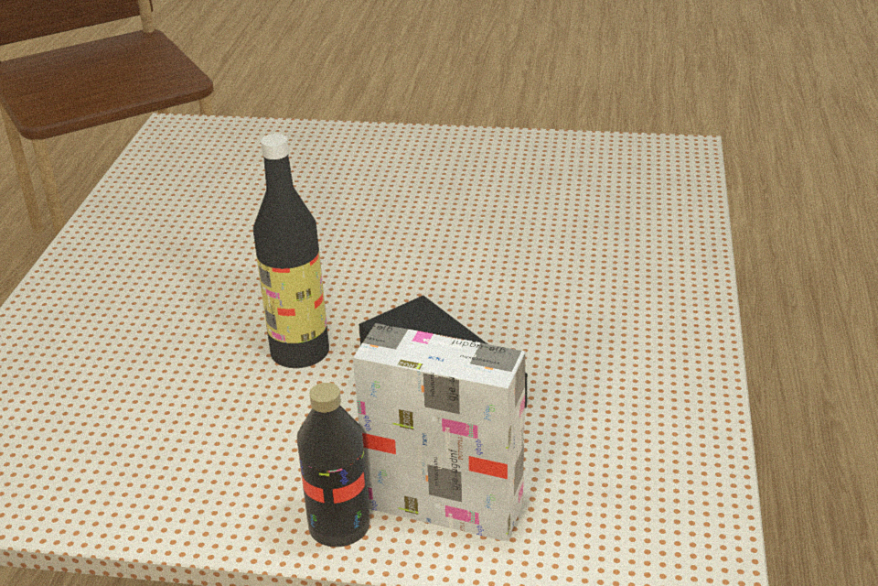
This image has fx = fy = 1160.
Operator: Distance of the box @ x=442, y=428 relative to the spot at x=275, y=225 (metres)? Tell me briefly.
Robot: About 0.35 meters apart.
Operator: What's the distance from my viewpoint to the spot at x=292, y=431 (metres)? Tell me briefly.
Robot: About 1.37 meters.
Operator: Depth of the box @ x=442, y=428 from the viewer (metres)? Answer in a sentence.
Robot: That's 1.15 meters.
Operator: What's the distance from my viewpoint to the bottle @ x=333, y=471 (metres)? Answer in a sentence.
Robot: The depth is 1.15 meters.
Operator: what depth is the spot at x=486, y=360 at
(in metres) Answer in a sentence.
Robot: It's about 1.13 meters away.
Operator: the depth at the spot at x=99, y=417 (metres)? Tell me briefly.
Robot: Maybe 1.40 meters.
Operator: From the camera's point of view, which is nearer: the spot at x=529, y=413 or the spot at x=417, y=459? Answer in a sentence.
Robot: It looks like the spot at x=417, y=459 is nearer.
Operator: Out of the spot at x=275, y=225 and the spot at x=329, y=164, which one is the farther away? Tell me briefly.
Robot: Looks like the spot at x=329, y=164.
